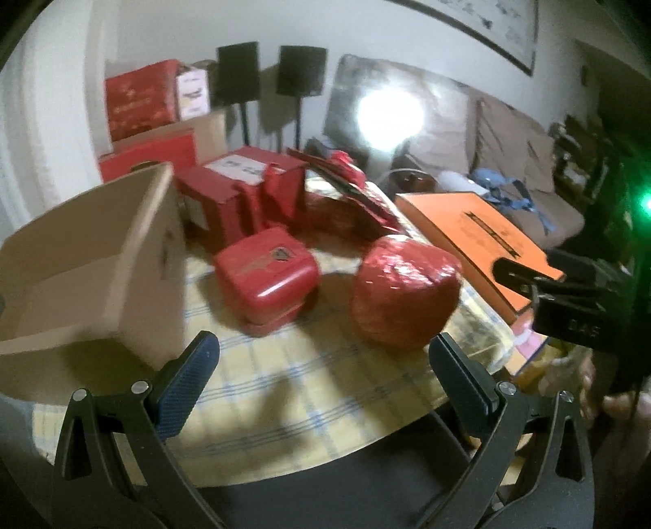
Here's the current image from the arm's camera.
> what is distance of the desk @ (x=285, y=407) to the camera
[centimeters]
18 centimeters
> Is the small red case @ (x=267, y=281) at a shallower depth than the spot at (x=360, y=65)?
Yes
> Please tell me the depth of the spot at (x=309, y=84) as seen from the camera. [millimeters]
814 millimeters
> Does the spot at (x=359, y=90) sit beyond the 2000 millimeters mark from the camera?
No
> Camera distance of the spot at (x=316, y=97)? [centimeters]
102 centimeters
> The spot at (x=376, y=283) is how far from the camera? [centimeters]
17 centimeters
